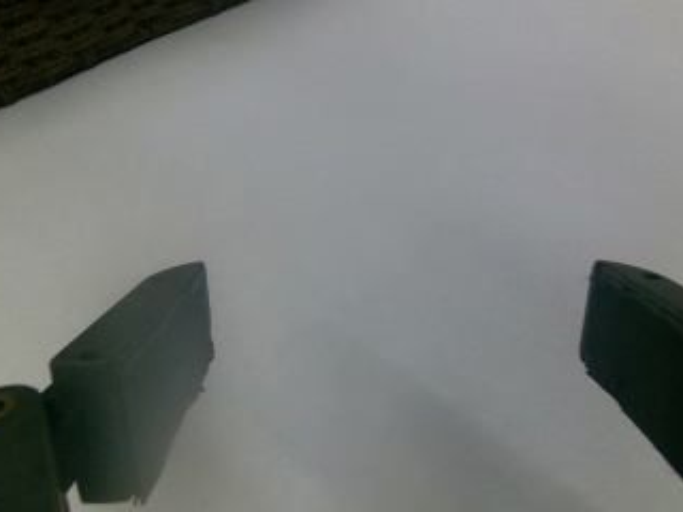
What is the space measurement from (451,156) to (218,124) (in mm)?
128

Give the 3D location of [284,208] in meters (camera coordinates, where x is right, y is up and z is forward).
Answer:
(-0.025, 0.022, 0.211)

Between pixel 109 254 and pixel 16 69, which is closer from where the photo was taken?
pixel 109 254

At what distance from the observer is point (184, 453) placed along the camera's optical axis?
0.148 metres

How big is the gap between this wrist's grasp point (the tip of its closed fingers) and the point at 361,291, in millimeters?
66

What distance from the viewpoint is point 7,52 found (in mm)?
277

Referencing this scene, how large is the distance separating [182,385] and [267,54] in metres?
0.270

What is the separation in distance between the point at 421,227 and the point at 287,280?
0.061 meters

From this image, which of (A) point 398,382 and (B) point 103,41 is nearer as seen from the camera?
(A) point 398,382

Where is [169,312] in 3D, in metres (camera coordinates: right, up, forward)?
(-0.029, -0.010, 0.080)

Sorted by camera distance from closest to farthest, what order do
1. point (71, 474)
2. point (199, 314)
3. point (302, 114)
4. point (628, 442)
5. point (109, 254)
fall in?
point (71, 474), point (199, 314), point (628, 442), point (109, 254), point (302, 114)

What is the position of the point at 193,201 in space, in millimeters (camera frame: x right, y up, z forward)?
(-70, 26, 220)

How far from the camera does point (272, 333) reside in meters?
0.171

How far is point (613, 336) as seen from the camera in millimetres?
87

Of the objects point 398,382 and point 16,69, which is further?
point 16,69

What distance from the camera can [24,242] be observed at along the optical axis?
0.704 ft

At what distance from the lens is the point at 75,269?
0.658 feet

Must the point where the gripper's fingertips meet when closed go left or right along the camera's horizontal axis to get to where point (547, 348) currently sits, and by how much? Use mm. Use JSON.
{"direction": "right", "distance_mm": 59}

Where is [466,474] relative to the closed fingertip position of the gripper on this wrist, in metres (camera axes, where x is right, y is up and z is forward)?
(0.025, -0.058, 0.023)

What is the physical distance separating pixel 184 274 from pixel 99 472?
3.8cm

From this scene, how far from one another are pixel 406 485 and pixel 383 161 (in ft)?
0.473

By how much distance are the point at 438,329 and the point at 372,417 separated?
3.9cm

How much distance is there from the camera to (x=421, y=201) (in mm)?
205

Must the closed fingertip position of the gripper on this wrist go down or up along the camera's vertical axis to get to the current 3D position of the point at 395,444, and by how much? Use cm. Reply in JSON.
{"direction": "down", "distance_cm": 5.2}

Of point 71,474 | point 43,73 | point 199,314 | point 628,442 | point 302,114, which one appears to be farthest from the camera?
point 43,73

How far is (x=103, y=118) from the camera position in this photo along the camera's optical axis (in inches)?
10.73

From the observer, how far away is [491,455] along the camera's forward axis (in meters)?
0.138
